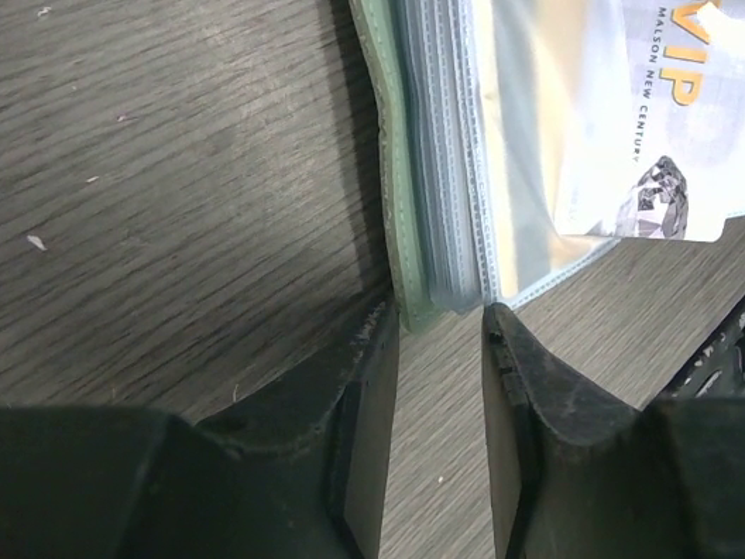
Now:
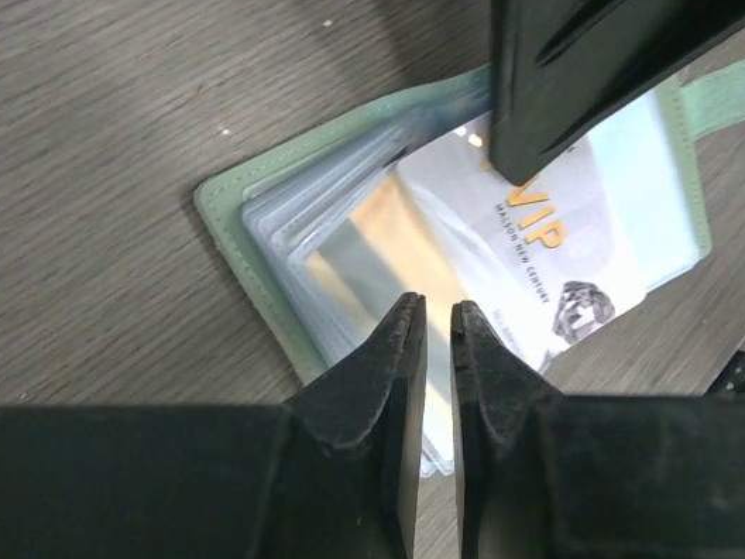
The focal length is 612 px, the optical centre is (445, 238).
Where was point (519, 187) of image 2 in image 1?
[697, 1]
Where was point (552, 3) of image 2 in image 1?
out of view
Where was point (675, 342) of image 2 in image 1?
[732, 241]
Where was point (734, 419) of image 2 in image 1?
on the gripper
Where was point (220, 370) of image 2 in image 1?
[349, 148]
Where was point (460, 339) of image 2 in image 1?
on the gripper
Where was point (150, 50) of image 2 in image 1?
out of view
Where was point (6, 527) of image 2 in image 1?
on the gripper
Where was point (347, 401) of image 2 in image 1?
on the gripper
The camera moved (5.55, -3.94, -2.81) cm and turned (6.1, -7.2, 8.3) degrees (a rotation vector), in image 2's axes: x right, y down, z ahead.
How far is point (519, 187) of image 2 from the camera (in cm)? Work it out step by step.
Match in image 1: (697, 1)
Lens distortion: small
Without the rotation = (697, 1) rotated by (-6.1, 7.2, -8.3) degrees = (746, 22)
Parallax in x = 746 - 519 = 227 px
Pixels from centre = 746 - 445 = 301 px
Depth = (focal length * move right - pixels from centre * move ahead) / parallax = (612 * 5.55 - 301 * (-2.81)) / 227 = (3396.6 - (-845.81)) / 227 = 4242.41 / 227 = 18.7 cm
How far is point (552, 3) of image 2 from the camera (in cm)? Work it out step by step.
Match in image 1: out of view, so can't triangulate
Estimated depth: about 14.6 cm
